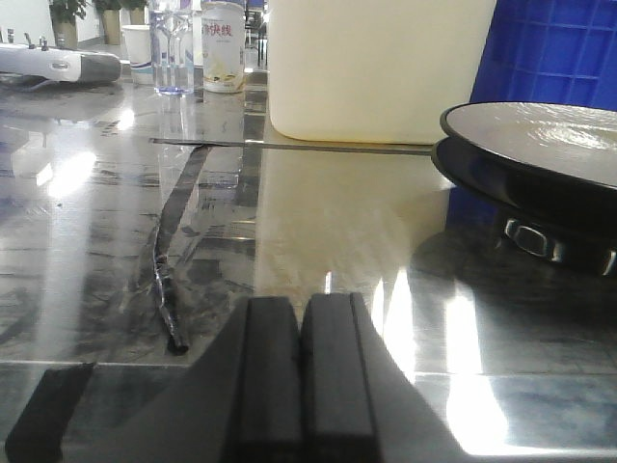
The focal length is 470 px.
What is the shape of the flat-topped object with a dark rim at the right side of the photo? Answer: Round, like a disk
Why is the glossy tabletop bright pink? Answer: The glossy tabletop is not pink; it is dark, with greyish streaks and reflections.
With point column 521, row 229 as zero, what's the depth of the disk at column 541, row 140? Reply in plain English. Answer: It's 7.3 cm deeper.
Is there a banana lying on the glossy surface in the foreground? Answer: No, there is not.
